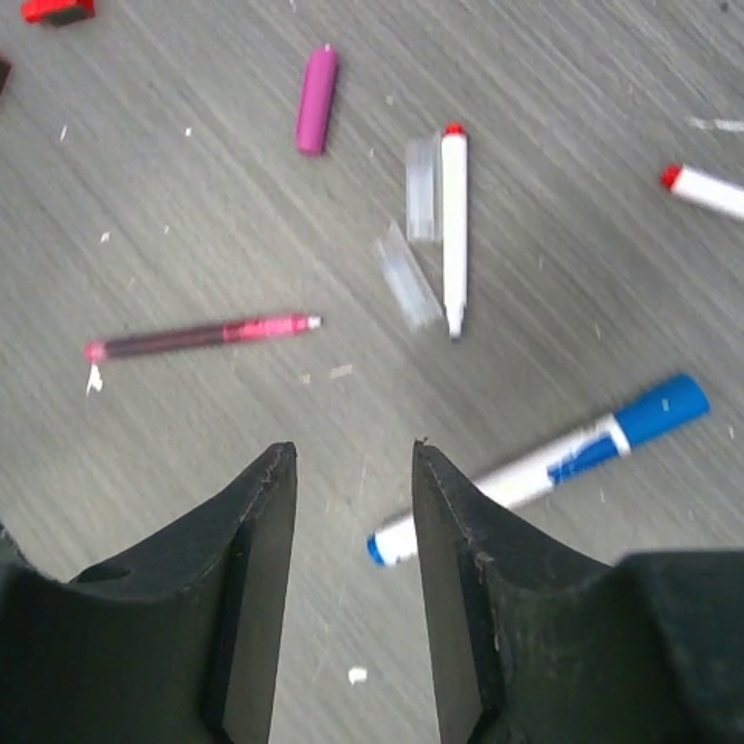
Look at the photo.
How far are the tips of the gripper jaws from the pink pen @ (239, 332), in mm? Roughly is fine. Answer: 137
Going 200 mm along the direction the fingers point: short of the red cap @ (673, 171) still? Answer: Nope.
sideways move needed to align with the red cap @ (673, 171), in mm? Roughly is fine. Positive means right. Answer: 117
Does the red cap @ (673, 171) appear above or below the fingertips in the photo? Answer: Above.
